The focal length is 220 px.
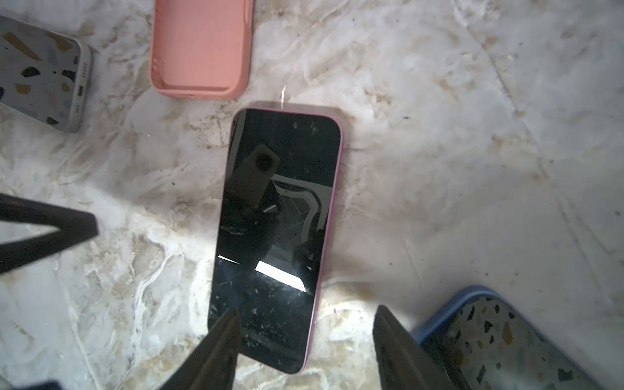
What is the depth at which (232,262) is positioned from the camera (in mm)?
142

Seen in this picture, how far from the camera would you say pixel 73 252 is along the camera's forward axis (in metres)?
0.192

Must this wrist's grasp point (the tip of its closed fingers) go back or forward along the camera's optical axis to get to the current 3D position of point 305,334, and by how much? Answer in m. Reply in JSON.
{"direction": "forward", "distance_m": 0.038}

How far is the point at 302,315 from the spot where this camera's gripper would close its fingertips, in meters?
0.042

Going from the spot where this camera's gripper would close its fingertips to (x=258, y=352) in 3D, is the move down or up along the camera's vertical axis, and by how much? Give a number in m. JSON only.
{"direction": "down", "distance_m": 0.046}

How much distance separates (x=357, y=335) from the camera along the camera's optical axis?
0.129 m

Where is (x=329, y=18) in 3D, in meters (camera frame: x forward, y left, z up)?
(0.129, -0.013, 0.097)

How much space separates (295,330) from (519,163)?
147 millimetres

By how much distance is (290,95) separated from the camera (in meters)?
0.137

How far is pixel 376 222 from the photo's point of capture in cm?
12.5

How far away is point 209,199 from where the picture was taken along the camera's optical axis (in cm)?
15.4

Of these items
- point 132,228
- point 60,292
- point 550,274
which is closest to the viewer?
point 550,274

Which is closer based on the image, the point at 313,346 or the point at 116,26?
the point at 313,346

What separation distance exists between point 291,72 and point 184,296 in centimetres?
16.5

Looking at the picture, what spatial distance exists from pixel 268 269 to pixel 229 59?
13.3 cm

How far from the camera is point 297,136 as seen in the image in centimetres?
12.6

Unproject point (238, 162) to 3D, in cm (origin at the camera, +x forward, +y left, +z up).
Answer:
(13.8, 4.4, 1.8)

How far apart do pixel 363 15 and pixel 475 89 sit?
0.234 feet

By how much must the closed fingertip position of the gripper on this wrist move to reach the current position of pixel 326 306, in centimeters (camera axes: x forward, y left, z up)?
(3.9, -1.2, -1.4)

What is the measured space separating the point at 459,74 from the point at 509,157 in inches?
1.82

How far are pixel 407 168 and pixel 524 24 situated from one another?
0.082 metres

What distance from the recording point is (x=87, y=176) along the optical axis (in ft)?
0.609

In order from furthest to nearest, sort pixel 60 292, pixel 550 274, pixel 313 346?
1. pixel 60 292
2. pixel 313 346
3. pixel 550 274

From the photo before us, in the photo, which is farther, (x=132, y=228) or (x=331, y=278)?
(x=132, y=228)

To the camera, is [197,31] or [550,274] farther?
[197,31]

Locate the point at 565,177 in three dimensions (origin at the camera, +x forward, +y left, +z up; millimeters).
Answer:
(102, -120, 7)

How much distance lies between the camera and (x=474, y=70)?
111 mm
